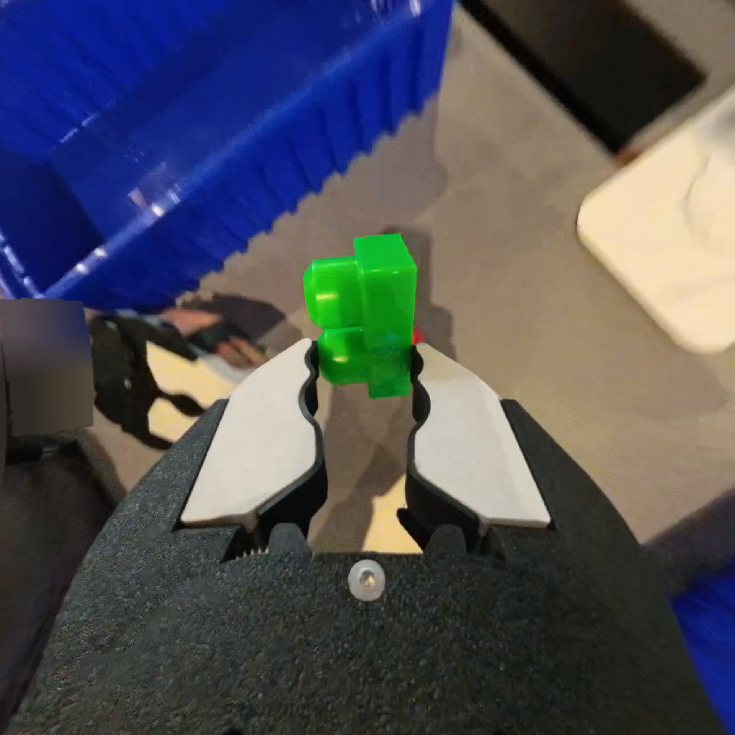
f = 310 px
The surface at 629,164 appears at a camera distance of 282 mm.
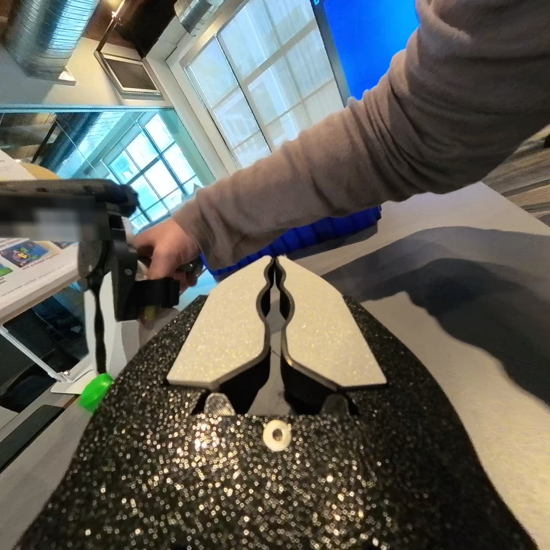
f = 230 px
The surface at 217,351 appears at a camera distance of 72 mm.
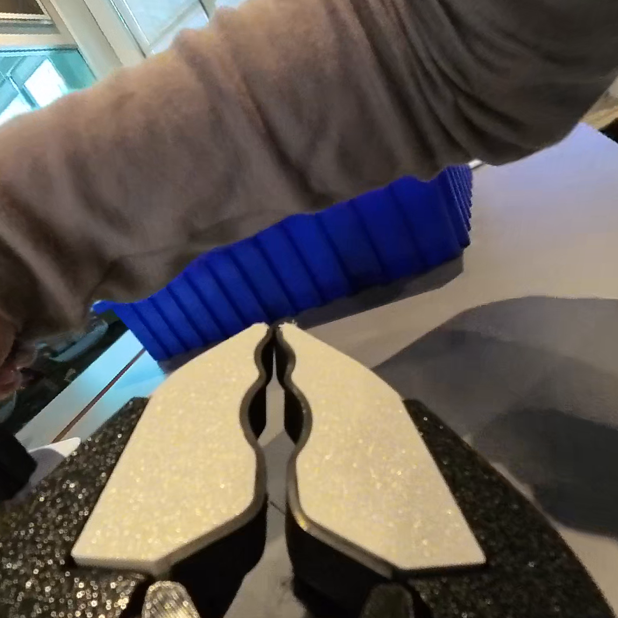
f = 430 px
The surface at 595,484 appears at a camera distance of 152 mm.
